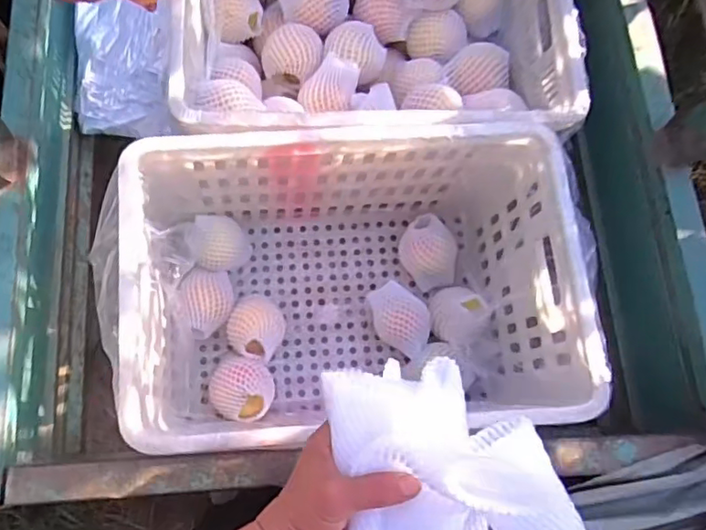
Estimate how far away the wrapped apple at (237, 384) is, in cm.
85.7
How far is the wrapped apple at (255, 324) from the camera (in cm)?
89.6
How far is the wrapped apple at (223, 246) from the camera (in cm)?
92.1
